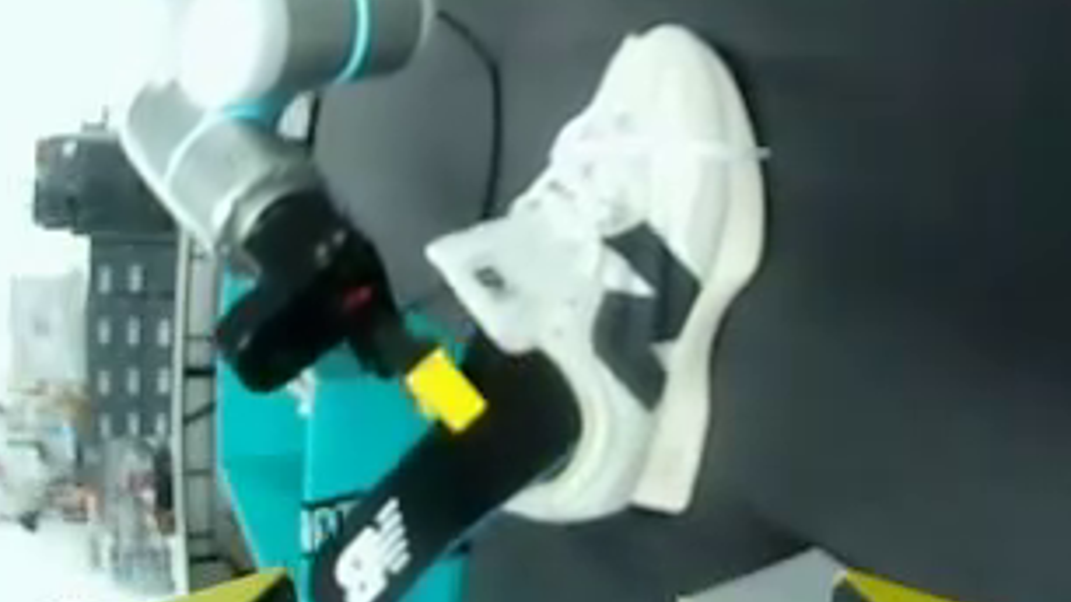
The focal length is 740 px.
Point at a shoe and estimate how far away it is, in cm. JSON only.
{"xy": [610, 271], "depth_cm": 37.8}
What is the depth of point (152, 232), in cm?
252.4
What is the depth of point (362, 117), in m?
0.893
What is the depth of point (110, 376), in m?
2.606
